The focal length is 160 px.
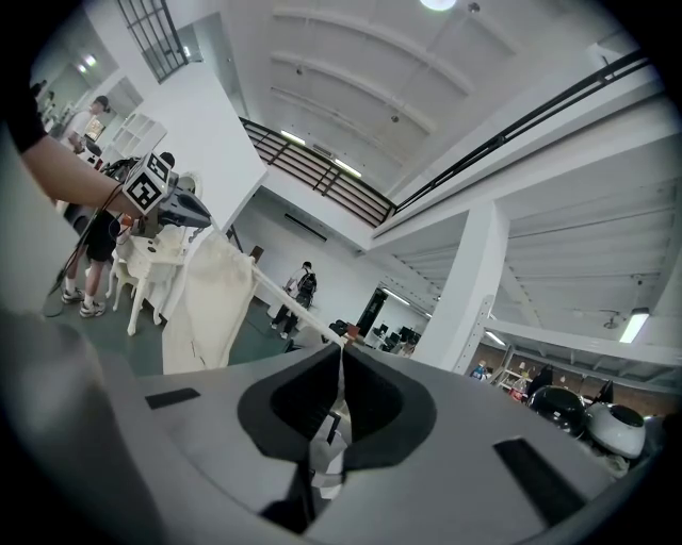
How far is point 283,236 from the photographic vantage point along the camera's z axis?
393.0 centimetres

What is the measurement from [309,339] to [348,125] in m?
5.863

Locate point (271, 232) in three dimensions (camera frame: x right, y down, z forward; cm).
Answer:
(-185.0, -87.6, 385.4)

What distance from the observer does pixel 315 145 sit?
5.322 meters

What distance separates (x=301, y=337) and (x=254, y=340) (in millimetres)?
1089

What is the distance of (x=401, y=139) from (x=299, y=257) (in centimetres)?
448.2

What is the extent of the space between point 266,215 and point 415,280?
3988mm

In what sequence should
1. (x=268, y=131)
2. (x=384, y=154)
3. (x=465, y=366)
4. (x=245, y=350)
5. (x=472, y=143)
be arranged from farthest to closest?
1. (x=384, y=154)
2. (x=268, y=131)
3. (x=472, y=143)
4. (x=245, y=350)
5. (x=465, y=366)

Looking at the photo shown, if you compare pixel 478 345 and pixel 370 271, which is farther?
pixel 370 271

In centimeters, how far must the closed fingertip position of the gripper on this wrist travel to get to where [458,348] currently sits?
91.5

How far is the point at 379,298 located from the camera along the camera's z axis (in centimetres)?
643.6

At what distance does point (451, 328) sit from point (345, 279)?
3.633m

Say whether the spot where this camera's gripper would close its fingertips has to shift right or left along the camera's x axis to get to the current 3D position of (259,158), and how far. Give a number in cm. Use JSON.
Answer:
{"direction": "left", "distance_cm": 91.3}

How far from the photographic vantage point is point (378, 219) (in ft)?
11.311

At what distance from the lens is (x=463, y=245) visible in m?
0.938

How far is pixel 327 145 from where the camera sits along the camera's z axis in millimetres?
5330

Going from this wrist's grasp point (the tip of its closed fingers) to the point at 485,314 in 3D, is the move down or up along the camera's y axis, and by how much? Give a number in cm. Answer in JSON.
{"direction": "down", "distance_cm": 19.5}

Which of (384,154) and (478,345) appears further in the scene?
(384,154)

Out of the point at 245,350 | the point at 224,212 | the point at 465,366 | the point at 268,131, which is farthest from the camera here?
the point at 268,131

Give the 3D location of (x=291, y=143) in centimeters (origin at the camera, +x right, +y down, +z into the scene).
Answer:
(-120.8, -284.1, 308.0)

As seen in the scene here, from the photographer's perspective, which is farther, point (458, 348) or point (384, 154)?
point (384, 154)

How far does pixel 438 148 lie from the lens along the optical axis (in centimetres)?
265.9

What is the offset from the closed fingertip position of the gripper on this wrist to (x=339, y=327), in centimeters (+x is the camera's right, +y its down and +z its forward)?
(-10.3, 132.3, 345.2)

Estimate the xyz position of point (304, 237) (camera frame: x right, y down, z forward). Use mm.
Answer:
(-1027, -752, 4055)

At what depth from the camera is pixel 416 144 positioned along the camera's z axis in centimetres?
377.5

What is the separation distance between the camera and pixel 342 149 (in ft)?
17.178

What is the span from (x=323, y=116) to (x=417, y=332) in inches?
332.58
